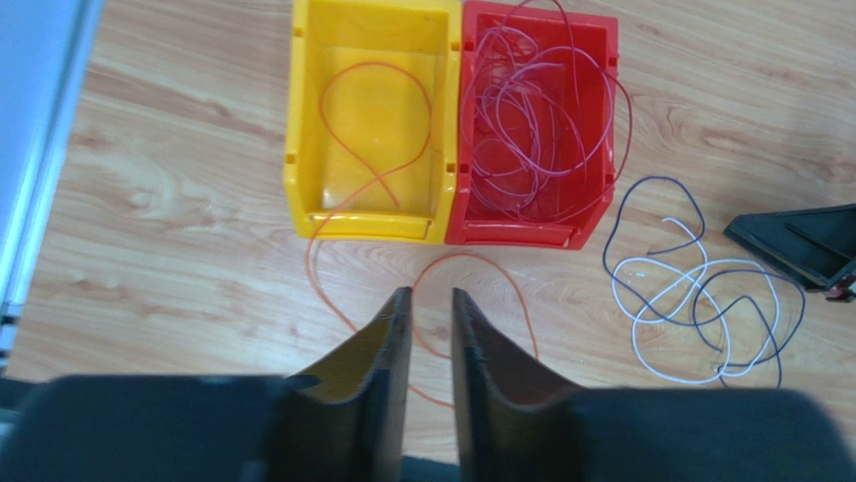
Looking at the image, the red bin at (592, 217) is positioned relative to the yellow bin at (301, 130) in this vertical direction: down.
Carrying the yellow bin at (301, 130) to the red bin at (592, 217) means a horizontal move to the right in the frame.
